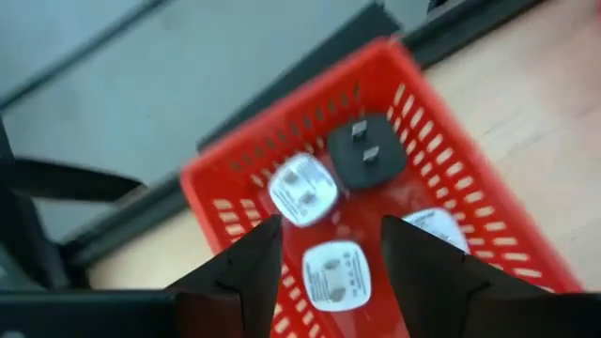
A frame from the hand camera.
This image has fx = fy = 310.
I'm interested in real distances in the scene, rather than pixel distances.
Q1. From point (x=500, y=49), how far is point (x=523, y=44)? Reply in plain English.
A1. 1.2 cm

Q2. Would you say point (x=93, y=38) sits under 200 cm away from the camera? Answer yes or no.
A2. yes

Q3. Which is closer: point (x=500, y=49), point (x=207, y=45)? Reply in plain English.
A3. It looks like point (x=500, y=49) is nearer.

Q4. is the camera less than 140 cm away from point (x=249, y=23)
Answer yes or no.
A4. yes

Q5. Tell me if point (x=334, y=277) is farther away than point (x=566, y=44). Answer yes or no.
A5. no

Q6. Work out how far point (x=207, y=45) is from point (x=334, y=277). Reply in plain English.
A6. About 78.2 cm.

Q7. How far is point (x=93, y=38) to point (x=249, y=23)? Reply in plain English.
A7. Roughly 47.6 cm in a straight line.

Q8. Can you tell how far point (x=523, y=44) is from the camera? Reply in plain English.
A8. It's 16.0 cm away.

